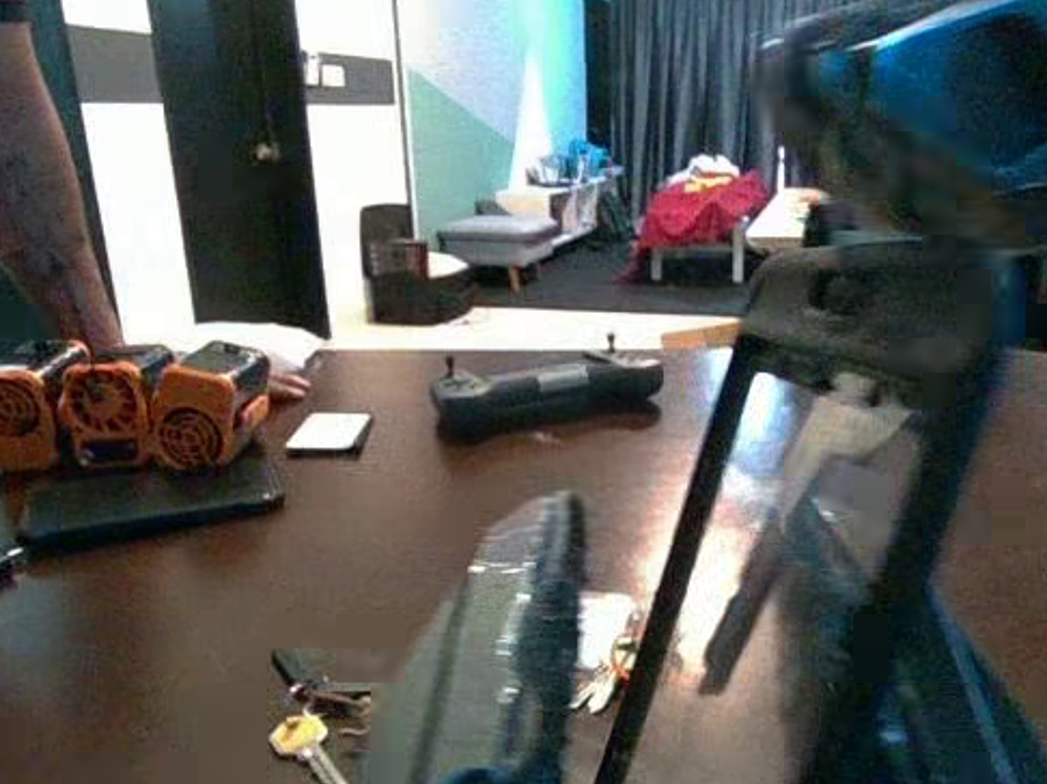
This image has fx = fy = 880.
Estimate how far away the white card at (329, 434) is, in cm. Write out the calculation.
True span ≈ 5.7 cm
Endpoints: (294, 434), (365, 434)
Span in pixels = 365 - 294 = 71 px
Distance from the camera = focal length · true span / span in pixels = 880 · 5.7 / 71 = 70.6 cm
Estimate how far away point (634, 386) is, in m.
0.78
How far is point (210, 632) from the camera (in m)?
0.44
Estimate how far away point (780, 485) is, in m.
0.11
